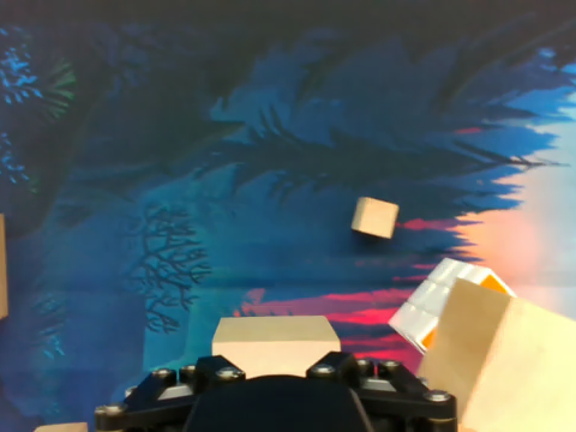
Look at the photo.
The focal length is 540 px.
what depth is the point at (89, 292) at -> 32.6 centimetres
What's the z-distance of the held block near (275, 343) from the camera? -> 24.6 centimetres
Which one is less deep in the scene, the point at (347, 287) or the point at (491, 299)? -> The point at (491, 299)
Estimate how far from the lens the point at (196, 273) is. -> 33.0 centimetres
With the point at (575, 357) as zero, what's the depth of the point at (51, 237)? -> 9.4 centimetres
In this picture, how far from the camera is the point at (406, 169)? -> 34.0 centimetres
